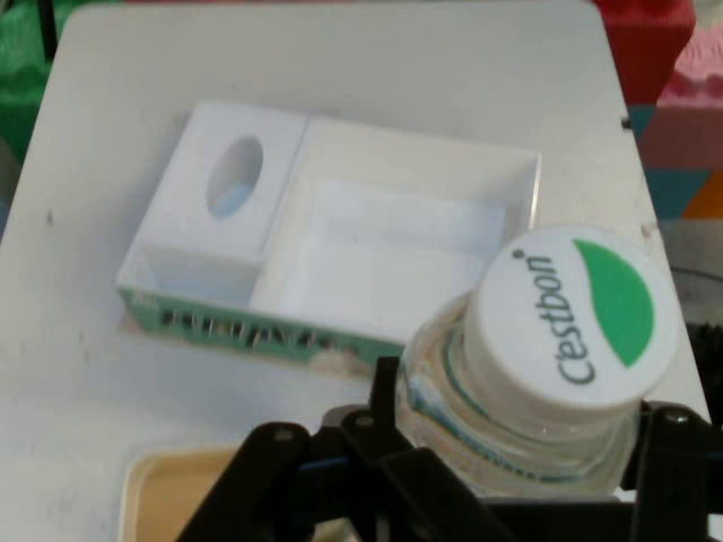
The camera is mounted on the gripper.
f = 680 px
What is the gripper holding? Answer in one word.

Bottle

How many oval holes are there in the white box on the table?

One oval hole.

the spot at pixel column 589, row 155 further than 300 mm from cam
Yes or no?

yes

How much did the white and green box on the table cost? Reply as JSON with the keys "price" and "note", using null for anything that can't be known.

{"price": null, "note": "The photo doesn't show what the box cost, so I can't tell."}

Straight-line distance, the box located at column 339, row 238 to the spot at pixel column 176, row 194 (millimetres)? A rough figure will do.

149 mm or so.

